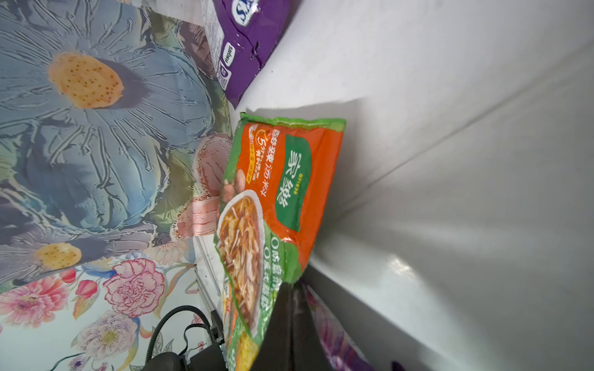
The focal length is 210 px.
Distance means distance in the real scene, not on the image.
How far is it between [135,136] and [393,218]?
186mm

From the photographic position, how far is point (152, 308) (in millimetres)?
593

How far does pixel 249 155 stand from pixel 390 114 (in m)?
0.09

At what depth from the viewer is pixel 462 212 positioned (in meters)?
0.07

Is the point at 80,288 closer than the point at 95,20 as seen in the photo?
No

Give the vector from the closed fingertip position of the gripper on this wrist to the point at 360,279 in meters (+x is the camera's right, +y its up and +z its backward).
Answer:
(0.039, -0.002, -0.016)

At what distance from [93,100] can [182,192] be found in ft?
0.29

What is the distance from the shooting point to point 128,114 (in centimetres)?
15.9

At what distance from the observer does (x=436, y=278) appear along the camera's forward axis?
8.0cm

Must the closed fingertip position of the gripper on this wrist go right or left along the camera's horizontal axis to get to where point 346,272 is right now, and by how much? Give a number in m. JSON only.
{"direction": "right", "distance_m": 0.034}

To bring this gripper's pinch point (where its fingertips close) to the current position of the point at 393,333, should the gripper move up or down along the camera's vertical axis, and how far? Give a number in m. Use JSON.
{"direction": "down", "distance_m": 0.020}

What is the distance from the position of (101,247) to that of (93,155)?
0.07m

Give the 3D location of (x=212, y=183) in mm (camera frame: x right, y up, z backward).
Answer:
(-76, -8, -207)

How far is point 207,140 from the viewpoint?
0.20 meters

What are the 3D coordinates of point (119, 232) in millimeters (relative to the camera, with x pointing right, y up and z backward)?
(-140, -44, -172)

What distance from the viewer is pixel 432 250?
0.08 metres

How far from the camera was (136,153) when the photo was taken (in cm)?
16.2

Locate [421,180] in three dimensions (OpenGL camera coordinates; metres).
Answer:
(0.050, -0.002, -0.078)

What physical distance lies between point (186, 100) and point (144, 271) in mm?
590

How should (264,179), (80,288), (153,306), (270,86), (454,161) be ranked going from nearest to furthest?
(454,161) < (264,179) < (270,86) < (80,288) < (153,306)

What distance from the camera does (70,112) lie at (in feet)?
0.45

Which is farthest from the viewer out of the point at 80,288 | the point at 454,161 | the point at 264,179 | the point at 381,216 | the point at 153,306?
the point at 153,306

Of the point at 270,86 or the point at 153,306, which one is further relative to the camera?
the point at 153,306

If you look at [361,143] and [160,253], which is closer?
[361,143]

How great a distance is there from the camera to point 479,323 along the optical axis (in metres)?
0.07

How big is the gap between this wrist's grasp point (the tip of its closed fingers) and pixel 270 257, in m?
0.03

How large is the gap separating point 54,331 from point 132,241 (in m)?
0.59
